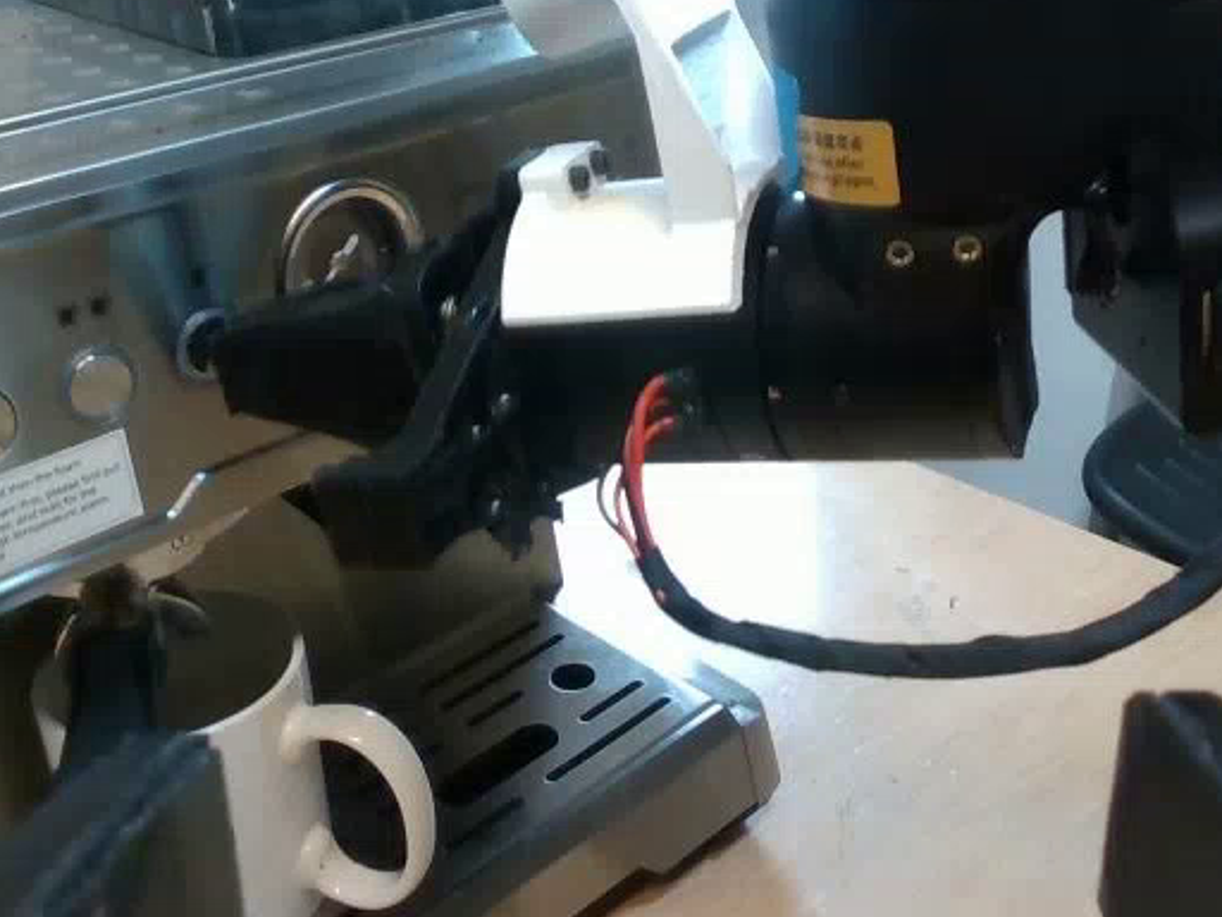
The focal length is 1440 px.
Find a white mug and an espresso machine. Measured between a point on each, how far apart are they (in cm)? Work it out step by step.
White mug: at (237, 679), depth: about 44.2 cm
Espresso machine: at (227, 99), depth: about 36.0 cm
Offset across the image: about 15.5 cm
Depth offset = 44.2 - 36.0 = 8.2 cm
Distance = sqrt(offset across the image^2 + depth offset^2) = sqrt(15.5^2 + 8.2^2) = 17.5 cm
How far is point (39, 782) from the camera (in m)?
0.48
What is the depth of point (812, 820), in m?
0.60
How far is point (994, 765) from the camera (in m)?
0.62
